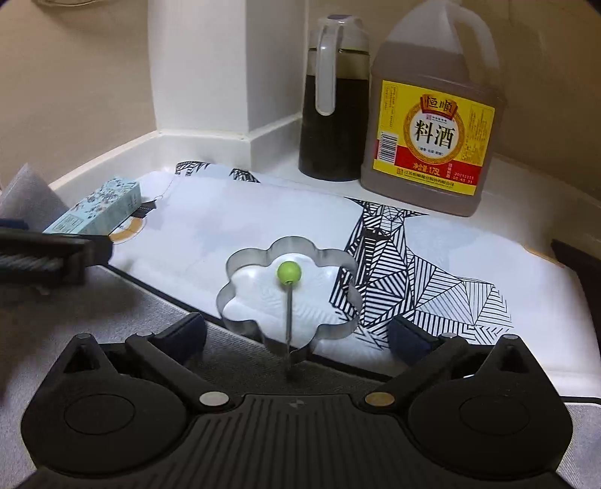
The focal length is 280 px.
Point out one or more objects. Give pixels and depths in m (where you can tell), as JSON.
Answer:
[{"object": "grey mat", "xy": [113, 301], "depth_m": 0.158}, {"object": "carton", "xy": [98, 211], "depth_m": 0.201}, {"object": "flower-shaped metal ring", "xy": [289, 297]}, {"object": "large cooking-wine bottle", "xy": [432, 124], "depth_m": 0.222}, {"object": "dark sauce jug", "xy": [334, 113], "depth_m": 0.268}]

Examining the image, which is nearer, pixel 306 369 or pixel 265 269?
pixel 306 369

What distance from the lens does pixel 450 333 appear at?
0.440ft

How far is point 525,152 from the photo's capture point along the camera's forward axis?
0.271 m

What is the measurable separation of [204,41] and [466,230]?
0.311 metres

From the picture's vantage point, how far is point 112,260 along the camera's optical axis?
190mm

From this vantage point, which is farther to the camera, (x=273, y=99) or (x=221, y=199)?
(x=273, y=99)

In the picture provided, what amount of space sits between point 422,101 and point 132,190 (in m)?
0.288

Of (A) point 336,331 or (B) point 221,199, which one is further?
(B) point 221,199

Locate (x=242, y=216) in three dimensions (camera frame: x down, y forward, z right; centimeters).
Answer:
(-3.0, 22.8, -4.7)

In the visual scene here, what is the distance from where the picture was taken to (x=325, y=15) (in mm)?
277

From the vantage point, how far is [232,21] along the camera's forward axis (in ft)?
0.668

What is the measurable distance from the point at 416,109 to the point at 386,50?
67 millimetres

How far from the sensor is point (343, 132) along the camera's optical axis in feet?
0.935

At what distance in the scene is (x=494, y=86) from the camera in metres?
0.187

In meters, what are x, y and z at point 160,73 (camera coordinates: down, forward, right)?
(-0.220, 0.264, -0.170)

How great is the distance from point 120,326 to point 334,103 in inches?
10.12

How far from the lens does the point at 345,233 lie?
200mm
